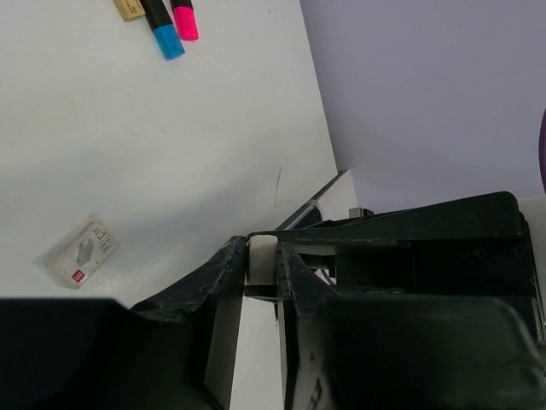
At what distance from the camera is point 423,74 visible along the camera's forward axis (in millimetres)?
635

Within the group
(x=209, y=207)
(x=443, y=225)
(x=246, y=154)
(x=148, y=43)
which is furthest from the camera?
(x=246, y=154)

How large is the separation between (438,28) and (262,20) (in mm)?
318

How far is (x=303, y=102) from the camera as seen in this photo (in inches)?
25.43

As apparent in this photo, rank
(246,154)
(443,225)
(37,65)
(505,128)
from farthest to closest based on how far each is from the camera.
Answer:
(505,128)
(246,154)
(37,65)
(443,225)

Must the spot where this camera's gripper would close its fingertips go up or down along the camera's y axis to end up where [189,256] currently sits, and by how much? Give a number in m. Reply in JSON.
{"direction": "down", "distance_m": 0.041}

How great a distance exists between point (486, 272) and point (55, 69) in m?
0.351

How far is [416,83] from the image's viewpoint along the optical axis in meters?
0.647

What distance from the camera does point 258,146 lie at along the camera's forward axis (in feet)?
1.707

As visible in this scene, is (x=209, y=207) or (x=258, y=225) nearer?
(x=209, y=207)

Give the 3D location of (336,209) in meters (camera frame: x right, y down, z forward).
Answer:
(0.138, 0.003, 0.728)

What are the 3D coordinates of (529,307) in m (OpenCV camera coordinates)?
(0.110, 0.042, 0.142)

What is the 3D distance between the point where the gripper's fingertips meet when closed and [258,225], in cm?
36.4

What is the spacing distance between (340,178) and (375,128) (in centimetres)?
13.0

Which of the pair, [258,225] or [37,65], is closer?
[37,65]

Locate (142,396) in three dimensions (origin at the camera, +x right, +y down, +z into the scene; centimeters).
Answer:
(-1.9, 2.8, 4.9)

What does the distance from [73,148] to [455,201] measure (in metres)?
0.303

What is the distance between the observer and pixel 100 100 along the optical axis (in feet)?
1.042

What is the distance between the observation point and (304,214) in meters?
0.611

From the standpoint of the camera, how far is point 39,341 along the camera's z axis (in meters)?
0.031

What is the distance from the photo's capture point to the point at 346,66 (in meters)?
0.702

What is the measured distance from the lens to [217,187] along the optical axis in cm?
44.5

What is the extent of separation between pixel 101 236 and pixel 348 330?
31.4cm

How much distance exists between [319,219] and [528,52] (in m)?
0.445

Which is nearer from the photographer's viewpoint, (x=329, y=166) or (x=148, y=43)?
(x=148, y=43)

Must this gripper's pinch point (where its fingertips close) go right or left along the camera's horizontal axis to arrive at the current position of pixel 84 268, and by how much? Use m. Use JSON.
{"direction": "left", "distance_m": 0.157}

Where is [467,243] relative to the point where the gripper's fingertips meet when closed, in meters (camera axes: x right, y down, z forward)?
(0.100, 0.000, 0.012)
